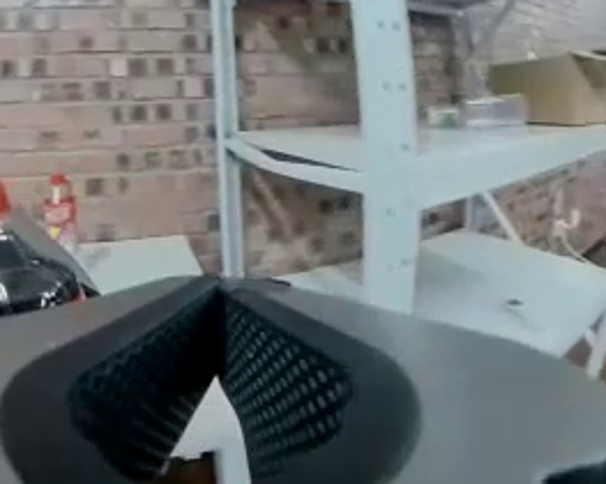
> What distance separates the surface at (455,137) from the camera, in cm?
About 54.9 cm.
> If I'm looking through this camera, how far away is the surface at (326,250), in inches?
About 45.2 in.
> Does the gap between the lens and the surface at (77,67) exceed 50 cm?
Yes.
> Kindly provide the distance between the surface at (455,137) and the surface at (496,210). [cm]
About 86.6 cm.
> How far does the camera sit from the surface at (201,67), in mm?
About 786 mm.
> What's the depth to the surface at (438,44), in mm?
About 1140 mm.
